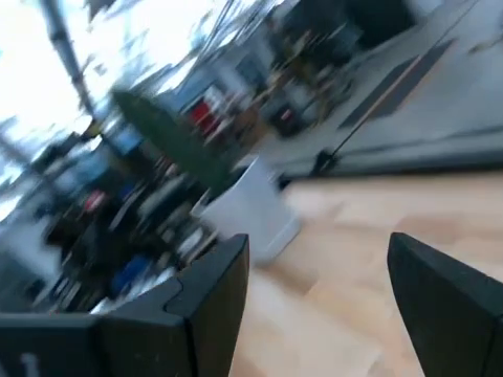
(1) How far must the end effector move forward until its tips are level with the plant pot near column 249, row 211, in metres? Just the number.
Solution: 0.393
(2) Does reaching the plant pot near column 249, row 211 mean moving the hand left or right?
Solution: left
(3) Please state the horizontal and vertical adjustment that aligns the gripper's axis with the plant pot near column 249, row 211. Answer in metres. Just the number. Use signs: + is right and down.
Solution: [-0.072, 0.161]
